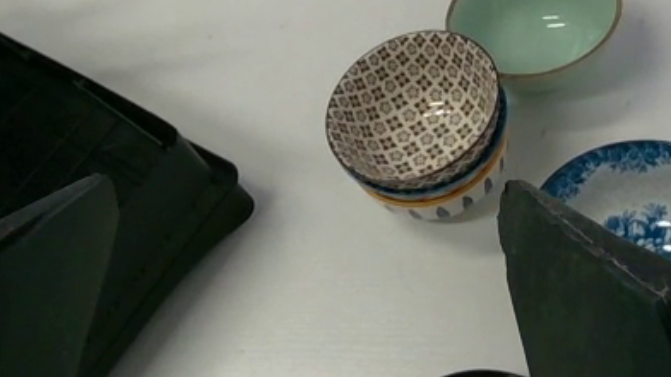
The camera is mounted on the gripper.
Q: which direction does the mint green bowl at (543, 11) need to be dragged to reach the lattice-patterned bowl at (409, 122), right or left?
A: left
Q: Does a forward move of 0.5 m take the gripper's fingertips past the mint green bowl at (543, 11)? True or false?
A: true
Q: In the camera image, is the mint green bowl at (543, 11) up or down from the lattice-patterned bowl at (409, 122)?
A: up
